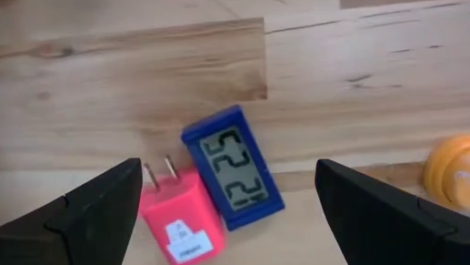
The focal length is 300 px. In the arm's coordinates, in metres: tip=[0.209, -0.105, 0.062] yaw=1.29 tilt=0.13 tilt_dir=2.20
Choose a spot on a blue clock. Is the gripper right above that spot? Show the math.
Blue clock: at (232, 167)
Where the gripper would land: (212, 134)
Error right in the image ≈ 0.011 m
Error up in the image ≈ -0.019 m
Image right, in the arm's axes = (cos(yaw), sin(yaw)) = (cos(1.29), sin(1.29)) = (0.277, 0.961)
Image up, in the arm's axes = (-sin(yaw), cos(yaw)) = (-0.961, 0.277)
Move = error right × image right + error up × image up = 0.011 × (0.277, 0.961) + (-0.019) × (-0.961, 0.277) = (0.021, 0.005) m
Target = tip + move = (0.209, -0.105) + (0.021, 0.005) = (0.230, -0.100) m
Distance to move = √(0.021² + 0.005²) = 0.022 m
Lined up (within 0.02 m)? 0.022 ≥ 0.02, so no
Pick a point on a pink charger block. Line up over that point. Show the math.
Pink charger block: at (178, 214)
Where the gripper would land: (212, 134)
Error right in the image ≈ -0.019 m
Error up in the image ≈ -0.034 m
Image right, in the arm's axes = (cos(yaw), sin(yaw)) = (cos(1.29), sin(1.29)) = (0.277, 0.961)
Image up, in the arm's axes = (-sin(yaw), cos(yaw)) = (-0.961, 0.277)
Move = error right × image right + error up × image up = -0.019 × (0.277, 0.961) + (-0.034) × (-0.961, 0.277) = (0.027, -0.028) m
Target = tip + move = (0.209, -0.105) + (0.027, -0.028) = (0.236, -0.133) m
Distance to move = √(0.027² + (-0.028)²) = 0.039 m
Lined up already (within 0.02 m)? 0.039 ≥ 0.02, so no
